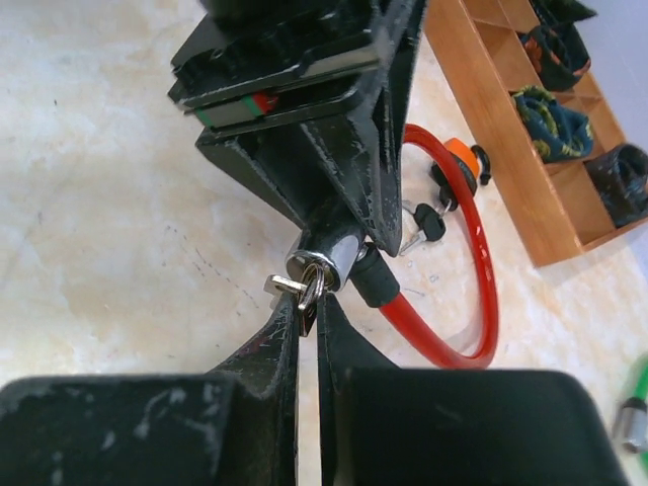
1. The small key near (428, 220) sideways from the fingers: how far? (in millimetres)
88 millimeters to the right
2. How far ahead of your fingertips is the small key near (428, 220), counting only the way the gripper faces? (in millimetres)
139 millimeters
